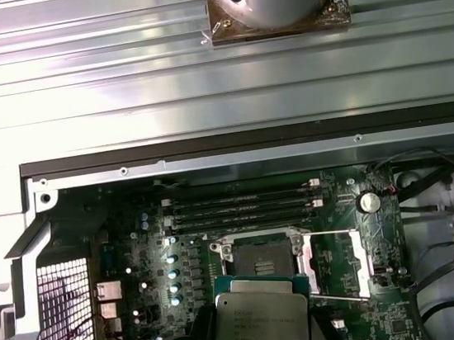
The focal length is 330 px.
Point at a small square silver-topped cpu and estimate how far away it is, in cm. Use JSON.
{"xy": [262, 333], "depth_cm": 14.5}
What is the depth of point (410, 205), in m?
0.342
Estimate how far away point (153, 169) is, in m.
0.192
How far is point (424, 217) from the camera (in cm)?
33.9
